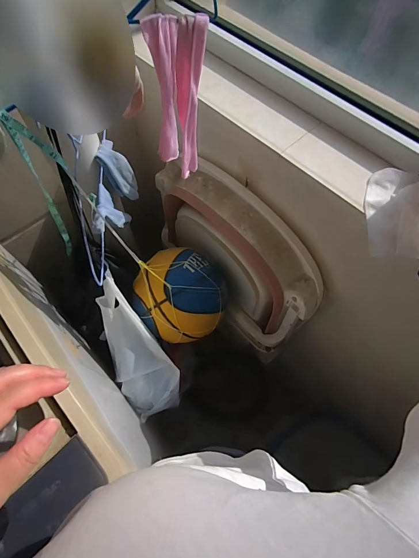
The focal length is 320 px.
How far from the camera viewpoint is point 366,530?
148mm

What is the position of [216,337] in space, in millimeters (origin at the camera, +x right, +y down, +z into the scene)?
(24, 217, 1189)

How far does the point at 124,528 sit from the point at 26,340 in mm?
324

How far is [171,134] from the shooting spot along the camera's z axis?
0.420 m

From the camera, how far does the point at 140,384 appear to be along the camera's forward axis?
2.466 feet

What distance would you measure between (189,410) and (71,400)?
79.0cm

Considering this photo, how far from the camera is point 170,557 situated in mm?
170

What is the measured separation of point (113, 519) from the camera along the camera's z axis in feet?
0.688

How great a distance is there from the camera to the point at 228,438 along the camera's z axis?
113.8 centimetres

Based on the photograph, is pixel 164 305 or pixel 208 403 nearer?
pixel 164 305

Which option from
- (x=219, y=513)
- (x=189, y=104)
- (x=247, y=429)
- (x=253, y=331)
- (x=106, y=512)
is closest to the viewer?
(x=219, y=513)

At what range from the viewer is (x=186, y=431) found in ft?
3.679

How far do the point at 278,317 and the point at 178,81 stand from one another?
52.0 cm

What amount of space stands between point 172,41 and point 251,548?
0.436 meters

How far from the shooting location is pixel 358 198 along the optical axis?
468 mm

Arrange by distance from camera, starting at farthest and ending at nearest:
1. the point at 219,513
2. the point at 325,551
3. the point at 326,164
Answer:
the point at 326,164, the point at 219,513, the point at 325,551

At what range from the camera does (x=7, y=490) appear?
21.9cm

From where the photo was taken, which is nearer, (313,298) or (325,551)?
(325,551)

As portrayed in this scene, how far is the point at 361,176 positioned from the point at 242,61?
1.090 feet

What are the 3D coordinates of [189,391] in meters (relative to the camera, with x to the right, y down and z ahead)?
(-0.071, 0.401, 1.151)

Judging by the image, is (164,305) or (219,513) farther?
(164,305)

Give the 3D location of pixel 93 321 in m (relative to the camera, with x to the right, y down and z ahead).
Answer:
(-0.288, 0.106, 0.802)

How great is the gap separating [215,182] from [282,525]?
24.63 inches
